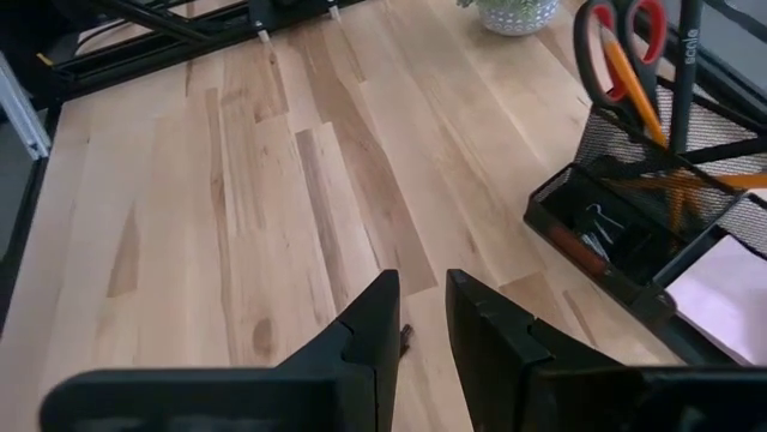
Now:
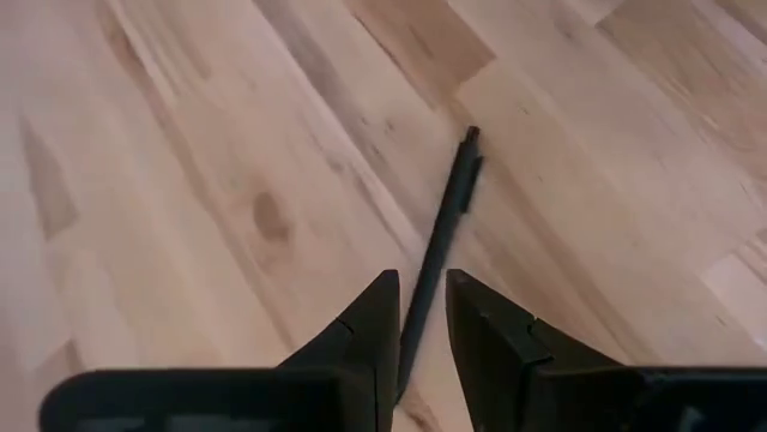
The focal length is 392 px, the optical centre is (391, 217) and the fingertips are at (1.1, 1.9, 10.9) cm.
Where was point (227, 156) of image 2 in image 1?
[253, 284]
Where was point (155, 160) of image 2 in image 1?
[205, 269]
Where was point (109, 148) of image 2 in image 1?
[179, 251]
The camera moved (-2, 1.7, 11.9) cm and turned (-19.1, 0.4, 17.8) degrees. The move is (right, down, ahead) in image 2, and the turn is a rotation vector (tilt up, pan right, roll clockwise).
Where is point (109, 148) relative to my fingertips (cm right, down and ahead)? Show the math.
Match in image 1: (179, 251)
Lens distortion: small
Corrected for the turn = (179, 251) rotated by (19.1, -0.4, -17.8) degrees = (176, 186)
Disparity in x = 176 - 109 = 67 px
Pixels from centre = 176 - 391 = -215 px
Depth = (focal length * move right - pixels from centre * move ahead) / disparity = (392 * (-2) - (-215) * 11.9) / 67 = (-784 - (-2558.5)) / 67 = 1774.5 / 67 = 26.5 cm
Right of the camera ~ -19.3 cm
Down from the camera ~ -4.7 cm
From the fingertips = (right, down, depth) - fingertips = (-19.3, -4.7, 26.5) - (1.1, 1.9, 10.9) = (-20.4, -6.6, 15.6) cm
Is that point where the fingertips would close? no
